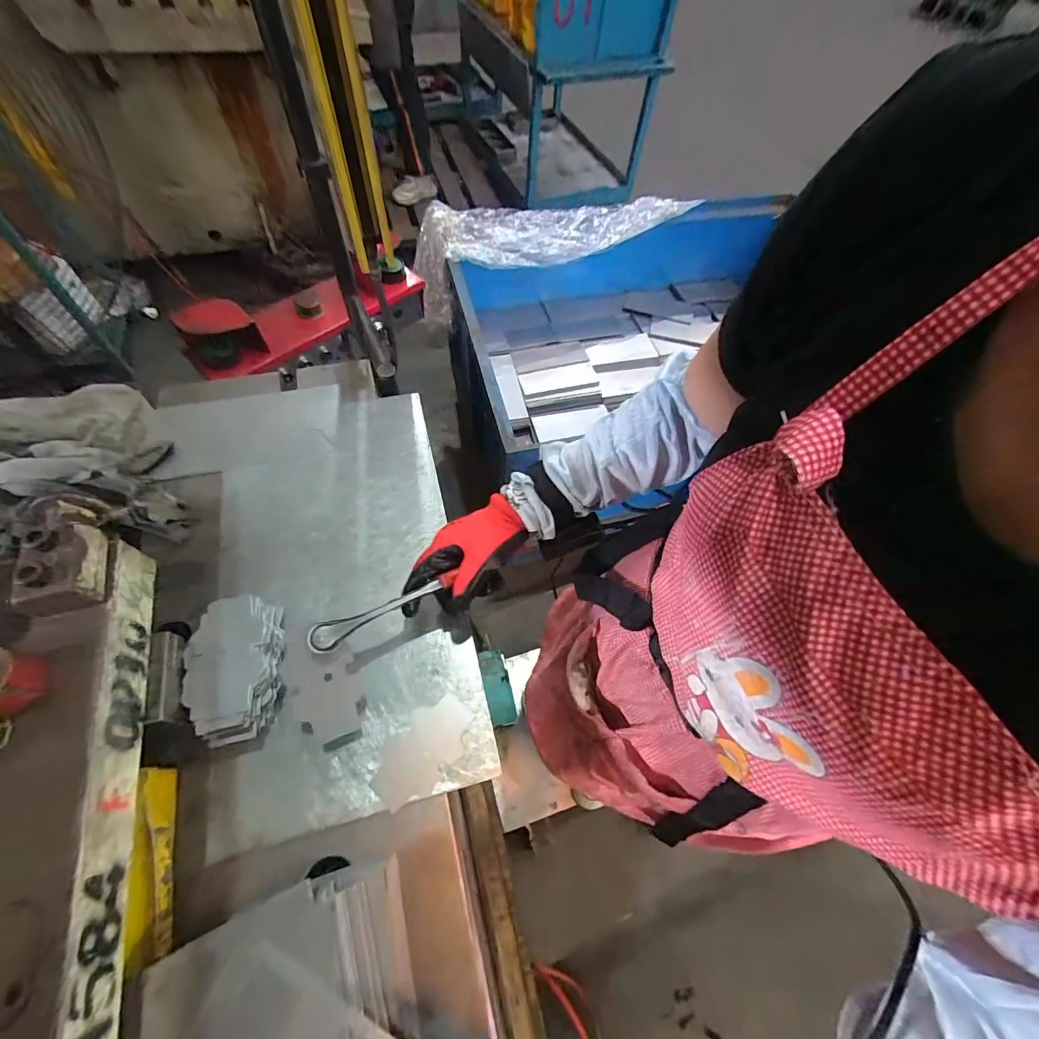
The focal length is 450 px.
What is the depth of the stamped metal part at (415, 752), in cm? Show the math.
Endpoints: (454, 695), (391, 811)
Actual size ≈ 12.6 cm
Size in the image = √((454 - 391)² + (811 - 695)²) = 132 px
Distance = focal length × actual size / size in the image = 450 × 12.6 / 132 = 43.0 cm
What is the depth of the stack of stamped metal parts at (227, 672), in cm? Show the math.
Endpoints: (237, 596), (230, 745)
Actual size ≈ 14.1 cm
Size in the image = √((237 - 230)² + (745 - 596)²) = 149 px
Distance = focal length × actual size / size in the image = 450 × 14.1 / 149 = 42.6 cm
